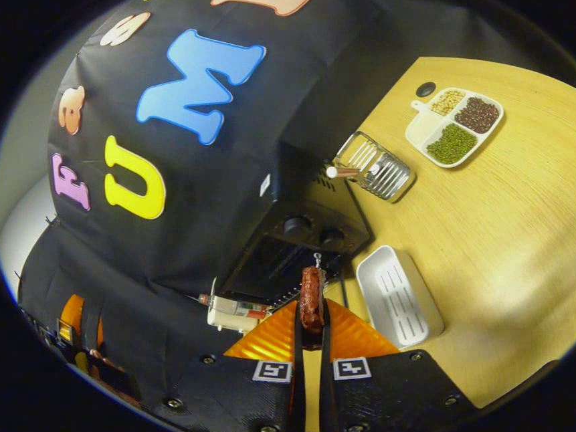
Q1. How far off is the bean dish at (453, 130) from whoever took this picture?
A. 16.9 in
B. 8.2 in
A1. B

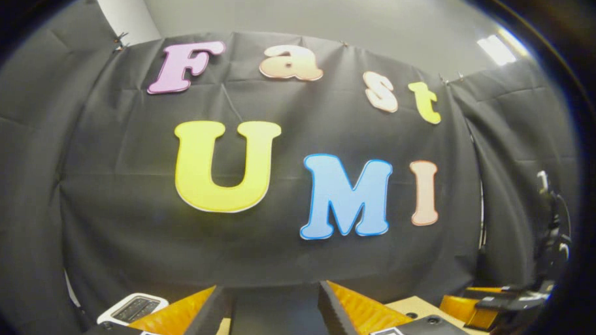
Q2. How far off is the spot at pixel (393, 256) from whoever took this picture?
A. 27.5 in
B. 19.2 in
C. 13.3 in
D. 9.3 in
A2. A

